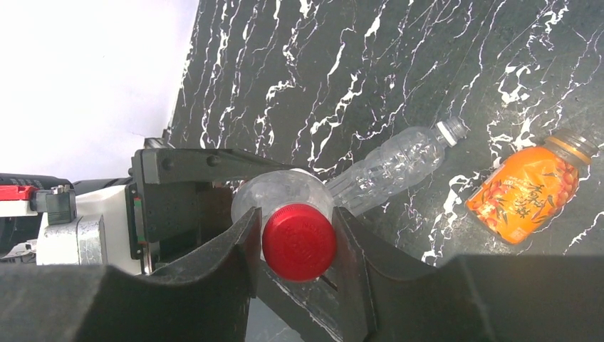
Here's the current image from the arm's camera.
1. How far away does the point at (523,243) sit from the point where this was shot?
The point at (523,243) sits about 34.0 cm away.
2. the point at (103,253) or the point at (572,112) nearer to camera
It's the point at (103,253).
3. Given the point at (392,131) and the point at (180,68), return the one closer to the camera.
The point at (392,131), by the look of it.
